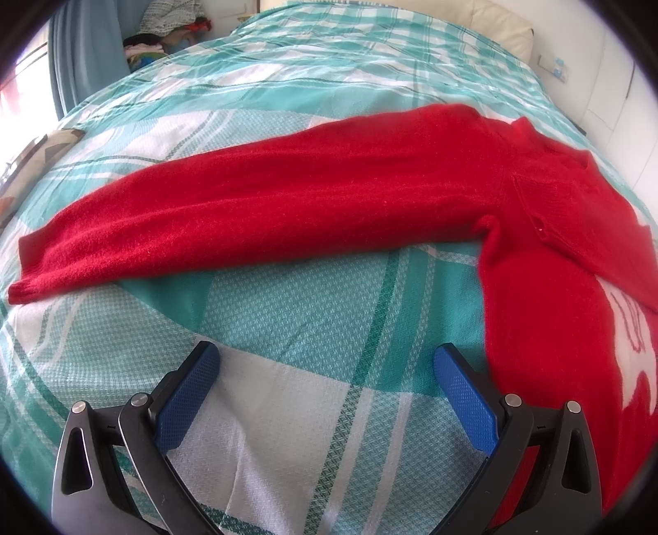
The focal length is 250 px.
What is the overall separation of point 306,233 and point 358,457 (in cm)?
9.2

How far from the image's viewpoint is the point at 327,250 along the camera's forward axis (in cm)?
11.2

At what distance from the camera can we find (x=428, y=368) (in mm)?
94

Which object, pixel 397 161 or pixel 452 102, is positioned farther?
pixel 452 102

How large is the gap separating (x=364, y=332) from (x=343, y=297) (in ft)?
0.05

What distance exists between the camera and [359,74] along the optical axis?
234 mm

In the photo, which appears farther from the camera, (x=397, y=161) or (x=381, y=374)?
(x=397, y=161)

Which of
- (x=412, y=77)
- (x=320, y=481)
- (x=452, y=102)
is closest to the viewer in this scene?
(x=320, y=481)

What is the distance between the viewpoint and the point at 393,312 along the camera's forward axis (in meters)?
0.10

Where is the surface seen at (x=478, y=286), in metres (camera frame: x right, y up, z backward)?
(0.073, -0.006, -0.106)

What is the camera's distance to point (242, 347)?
3.81 inches

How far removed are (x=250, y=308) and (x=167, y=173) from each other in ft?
0.36

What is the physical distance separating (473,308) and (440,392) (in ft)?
0.13

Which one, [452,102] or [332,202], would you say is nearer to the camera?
[332,202]

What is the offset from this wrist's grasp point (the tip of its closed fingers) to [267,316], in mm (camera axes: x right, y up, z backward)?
(-23, 17, 30)

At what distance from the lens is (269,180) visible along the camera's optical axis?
133mm

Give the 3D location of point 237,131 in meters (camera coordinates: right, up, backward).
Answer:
(-0.068, 0.108, -0.164)

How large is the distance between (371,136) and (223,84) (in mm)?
232

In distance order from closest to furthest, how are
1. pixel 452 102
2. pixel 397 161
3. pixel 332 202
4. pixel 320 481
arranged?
pixel 320 481 < pixel 332 202 < pixel 397 161 < pixel 452 102

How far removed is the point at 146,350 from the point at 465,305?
0.476 ft

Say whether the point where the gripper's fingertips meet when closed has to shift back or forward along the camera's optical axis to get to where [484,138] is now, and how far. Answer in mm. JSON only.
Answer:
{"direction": "forward", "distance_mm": 28}

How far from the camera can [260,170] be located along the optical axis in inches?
5.33

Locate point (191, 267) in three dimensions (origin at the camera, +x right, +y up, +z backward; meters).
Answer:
(-0.061, 0.002, -0.104)

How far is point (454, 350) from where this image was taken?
8.9 cm

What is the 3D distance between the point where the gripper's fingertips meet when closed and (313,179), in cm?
8.7

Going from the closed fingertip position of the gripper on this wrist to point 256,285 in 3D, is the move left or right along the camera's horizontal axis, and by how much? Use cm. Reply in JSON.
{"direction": "left", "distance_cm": 3.0}

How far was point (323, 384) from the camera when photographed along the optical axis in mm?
90
